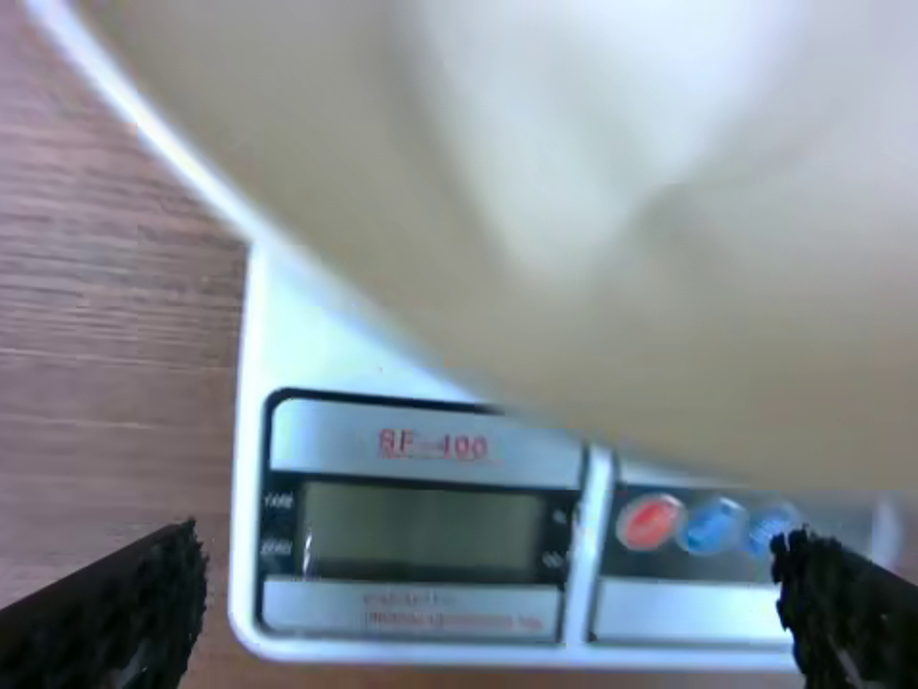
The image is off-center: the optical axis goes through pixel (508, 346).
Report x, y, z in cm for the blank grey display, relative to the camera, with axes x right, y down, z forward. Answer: -2.9, 3.7, 13.0
